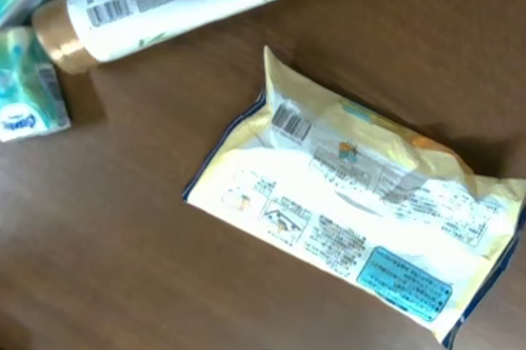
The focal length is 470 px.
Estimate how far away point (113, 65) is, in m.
0.350
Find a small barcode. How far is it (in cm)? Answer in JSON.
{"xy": [292, 123], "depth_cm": 30.3}
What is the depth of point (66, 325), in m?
0.399
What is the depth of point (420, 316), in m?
0.322
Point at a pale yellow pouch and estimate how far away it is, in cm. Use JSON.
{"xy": [320, 177], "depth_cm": 30.9}
